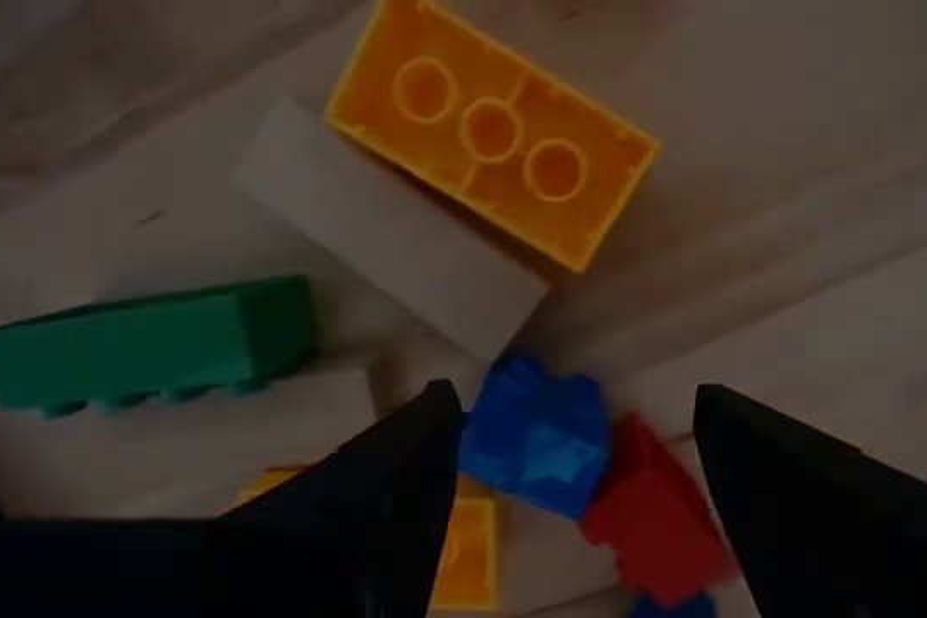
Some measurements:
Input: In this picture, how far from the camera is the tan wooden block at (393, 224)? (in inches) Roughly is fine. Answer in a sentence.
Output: The tan wooden block at (393, 224) appears at a camera distance of 5 in.
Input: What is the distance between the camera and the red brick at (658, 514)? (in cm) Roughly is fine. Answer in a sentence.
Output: The camera sees the red brick at (658, 514) at a depth of 12 cm.
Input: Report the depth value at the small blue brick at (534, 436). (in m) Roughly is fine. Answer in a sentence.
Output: From where the picture was taken, the small blue brick at (534, 436) is about 0.12 m away.
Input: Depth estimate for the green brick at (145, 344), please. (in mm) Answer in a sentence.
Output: The green brick at (145, 344) lies at roughly 122 mm from the camera.
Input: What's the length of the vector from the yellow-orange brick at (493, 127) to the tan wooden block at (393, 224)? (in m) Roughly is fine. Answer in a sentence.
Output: The distance separating the yellow-orange brick at (493, 127) and the tan wooden block at (393, 224) is roughly 0.03 m.
